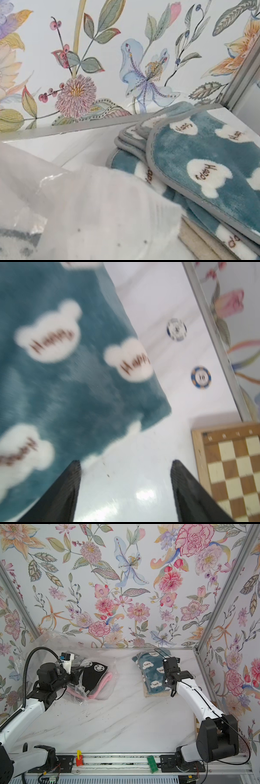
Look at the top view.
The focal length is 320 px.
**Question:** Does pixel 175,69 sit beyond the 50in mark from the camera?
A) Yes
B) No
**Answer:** B

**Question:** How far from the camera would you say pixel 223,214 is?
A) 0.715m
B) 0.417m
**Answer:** B

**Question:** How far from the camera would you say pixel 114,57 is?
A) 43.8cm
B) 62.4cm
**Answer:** B

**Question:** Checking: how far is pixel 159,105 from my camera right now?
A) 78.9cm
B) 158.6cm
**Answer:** A

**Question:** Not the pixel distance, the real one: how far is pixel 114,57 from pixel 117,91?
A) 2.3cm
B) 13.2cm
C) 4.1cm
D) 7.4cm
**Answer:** D

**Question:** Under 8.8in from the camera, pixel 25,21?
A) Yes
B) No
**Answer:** B

